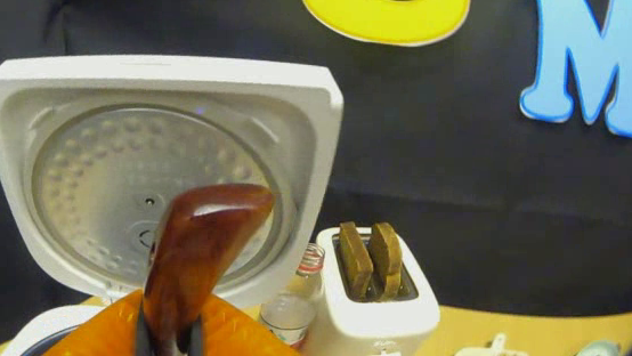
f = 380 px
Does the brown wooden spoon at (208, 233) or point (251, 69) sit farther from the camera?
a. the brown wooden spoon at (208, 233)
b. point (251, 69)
b
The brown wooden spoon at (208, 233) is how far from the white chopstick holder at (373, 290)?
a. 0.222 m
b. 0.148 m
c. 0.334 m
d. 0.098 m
c
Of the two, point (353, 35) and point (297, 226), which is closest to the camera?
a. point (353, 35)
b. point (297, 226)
b
